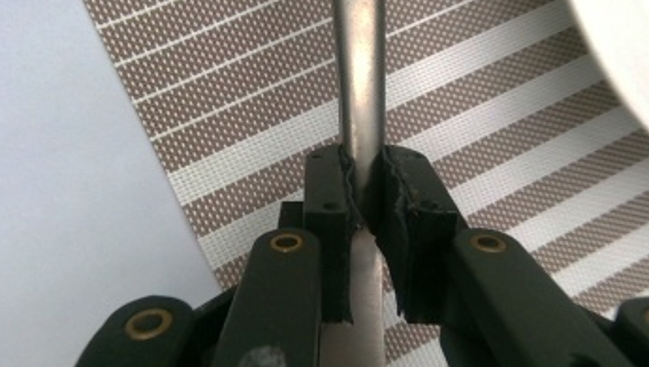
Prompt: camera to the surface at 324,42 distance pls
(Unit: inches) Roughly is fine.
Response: about 5 in

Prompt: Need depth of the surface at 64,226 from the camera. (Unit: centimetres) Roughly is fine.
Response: about 13 cm

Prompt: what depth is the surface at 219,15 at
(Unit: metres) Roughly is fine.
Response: about 0.13 m

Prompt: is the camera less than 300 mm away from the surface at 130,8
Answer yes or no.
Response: yes

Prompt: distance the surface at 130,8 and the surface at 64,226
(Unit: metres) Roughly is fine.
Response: about 0.07 m

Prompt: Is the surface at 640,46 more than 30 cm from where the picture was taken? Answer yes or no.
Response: no

